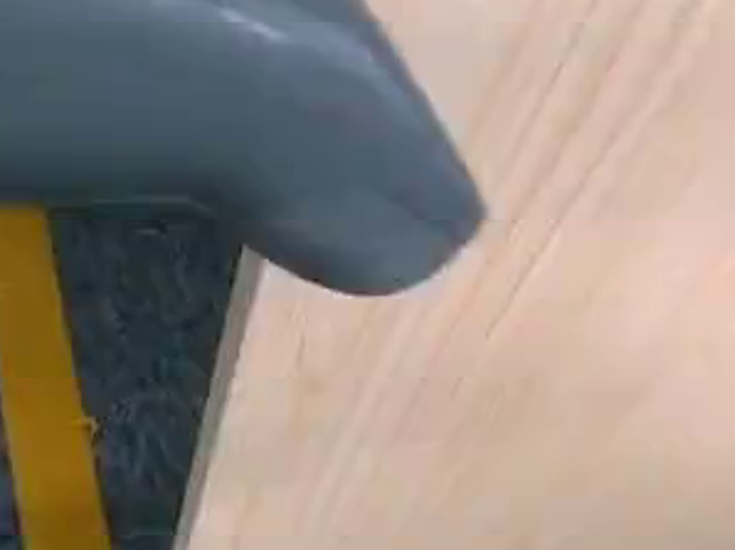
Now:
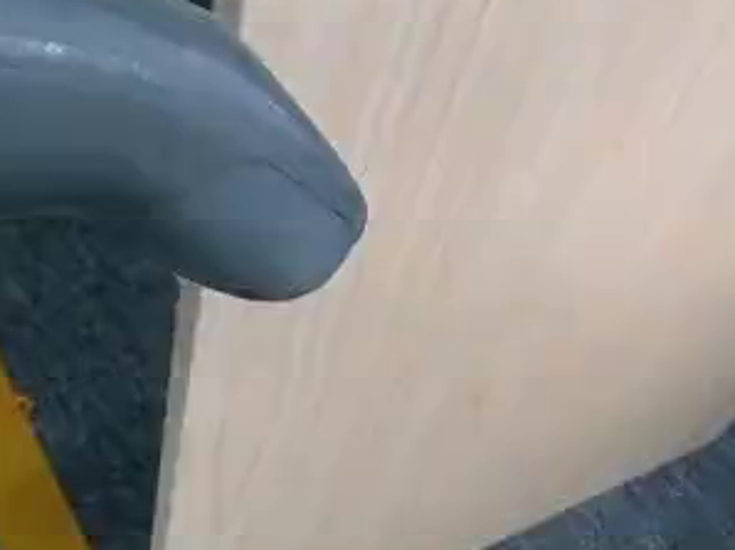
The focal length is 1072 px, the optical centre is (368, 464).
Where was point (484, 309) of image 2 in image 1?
[536, 472]
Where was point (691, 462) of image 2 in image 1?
out of view
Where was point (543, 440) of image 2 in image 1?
out of view
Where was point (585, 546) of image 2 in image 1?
out of view
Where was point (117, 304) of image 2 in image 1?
[204, 342]
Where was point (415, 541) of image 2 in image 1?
out of view
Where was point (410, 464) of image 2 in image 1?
out of view
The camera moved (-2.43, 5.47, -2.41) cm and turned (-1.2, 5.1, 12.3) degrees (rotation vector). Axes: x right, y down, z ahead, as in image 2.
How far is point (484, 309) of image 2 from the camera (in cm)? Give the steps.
Same point in image 1: (536, 472)
Lens distortion: small
Without the rotation = (536, 472) rotated by (1.2, -5.1, -12.3) degrees = (436, 424)
Parallax in y = 424 - 309 = 115 px
Pixels from centre = 424 - 464 = -40 px
Depth = (focal length · move down - pixels from centre · move ahead) / parallax = (1072 · 5.47 - (-40) · (-2.41)) / 115 = (5863.84 - 96.4) / 115 = 5767.44 / 115 = 50.2 cm
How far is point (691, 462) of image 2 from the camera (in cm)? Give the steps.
Same point in image 1: out of view, so can't triangulate
Depth ≈ 96.2 cm
